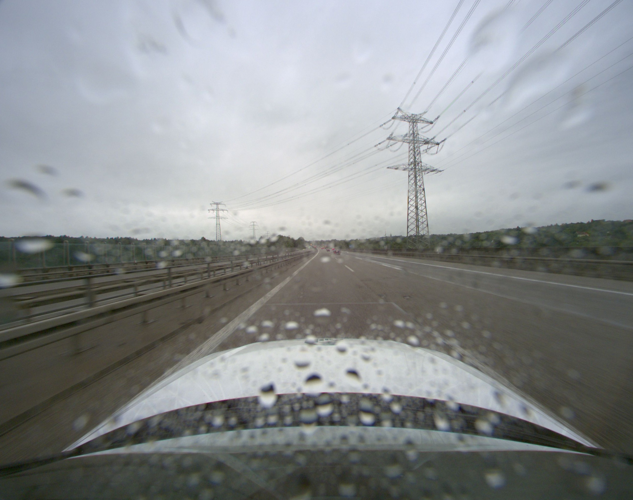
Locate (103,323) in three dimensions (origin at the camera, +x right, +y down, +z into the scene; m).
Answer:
(-3.25, 1.10, 3.53)

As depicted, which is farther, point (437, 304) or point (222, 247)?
point (222, 247)

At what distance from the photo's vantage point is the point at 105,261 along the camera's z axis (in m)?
27.3

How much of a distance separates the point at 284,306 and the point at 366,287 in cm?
413

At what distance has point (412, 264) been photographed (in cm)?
2178

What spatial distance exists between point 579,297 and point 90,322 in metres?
11.5

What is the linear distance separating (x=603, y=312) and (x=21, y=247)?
1365 inches

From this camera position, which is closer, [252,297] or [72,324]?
[72,324]

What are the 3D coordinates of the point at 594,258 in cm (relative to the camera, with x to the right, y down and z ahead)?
(1563, 57, 1356)

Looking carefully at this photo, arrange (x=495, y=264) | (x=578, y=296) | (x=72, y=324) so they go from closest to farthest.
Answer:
1. (x=72, y=324)
2. (x=578, y=296)
3. (x=495, y=264)

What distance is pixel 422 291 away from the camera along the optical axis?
832 cm

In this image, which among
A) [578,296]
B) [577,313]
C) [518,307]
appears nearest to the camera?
[577,313]

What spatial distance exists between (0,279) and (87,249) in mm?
8179

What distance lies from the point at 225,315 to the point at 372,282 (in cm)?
677

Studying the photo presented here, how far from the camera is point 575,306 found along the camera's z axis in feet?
19.5

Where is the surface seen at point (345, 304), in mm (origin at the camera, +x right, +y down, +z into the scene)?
(678, 1538, 6562)

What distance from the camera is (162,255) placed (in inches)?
1461

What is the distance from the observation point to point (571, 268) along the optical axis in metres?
14.2

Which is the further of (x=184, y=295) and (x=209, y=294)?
(x=209, y=294)

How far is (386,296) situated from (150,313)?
6456mm

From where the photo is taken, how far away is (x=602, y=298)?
686 centimetres

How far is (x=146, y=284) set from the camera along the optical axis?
8.38 meters

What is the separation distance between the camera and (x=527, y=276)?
1205cm
